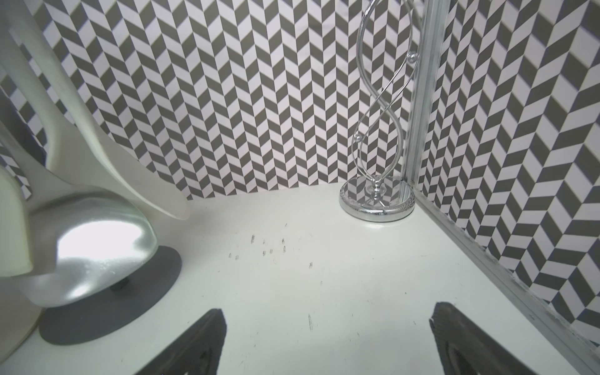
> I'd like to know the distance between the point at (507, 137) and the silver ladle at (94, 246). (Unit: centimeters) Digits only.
51.2
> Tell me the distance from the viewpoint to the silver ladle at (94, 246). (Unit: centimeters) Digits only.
20.4
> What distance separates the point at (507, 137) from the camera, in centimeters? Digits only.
29.5
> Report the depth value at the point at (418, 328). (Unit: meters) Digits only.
0.216
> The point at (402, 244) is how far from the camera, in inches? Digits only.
12.6
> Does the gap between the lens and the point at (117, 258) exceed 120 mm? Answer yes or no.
Yes
